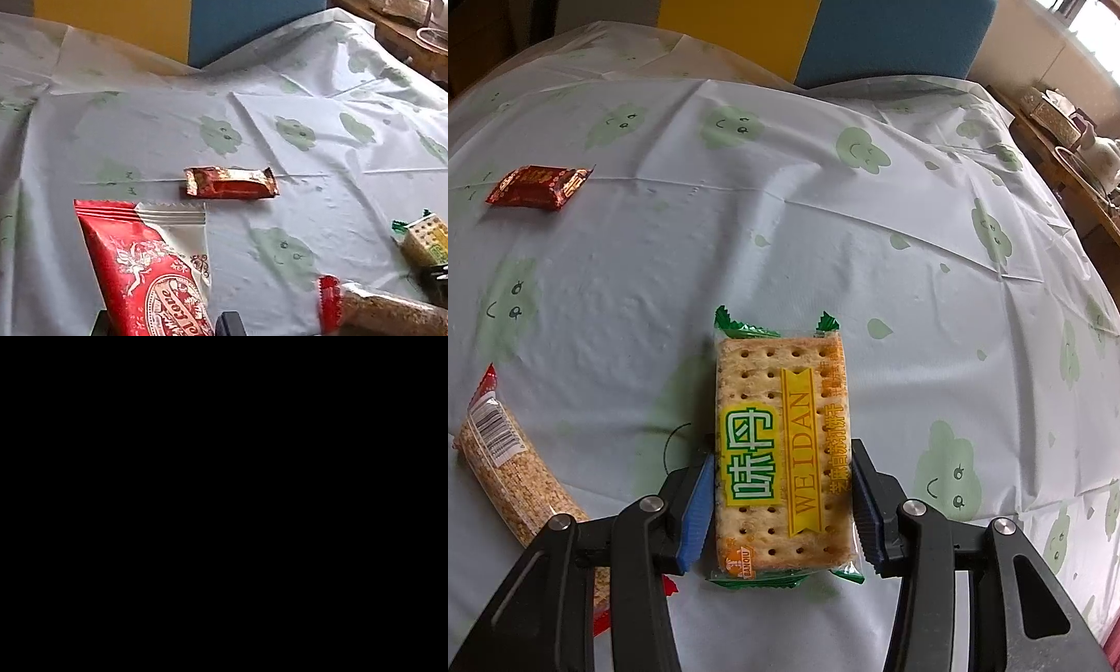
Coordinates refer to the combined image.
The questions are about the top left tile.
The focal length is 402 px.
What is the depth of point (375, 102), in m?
0.531
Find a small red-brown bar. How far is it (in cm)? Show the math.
Location: (229, 182)
Edges: (185, 182), (276, 184)
Size in pixels = √((276 - 185)² + (184 - 182)²) = 91 px
True size ≈ 8.0 cm
Distance from the camera = focal length · true size / size in pixels = 402 · 8.0 / 91 = 35.3 cm
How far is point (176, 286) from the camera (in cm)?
11.6
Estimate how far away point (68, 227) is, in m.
0.296
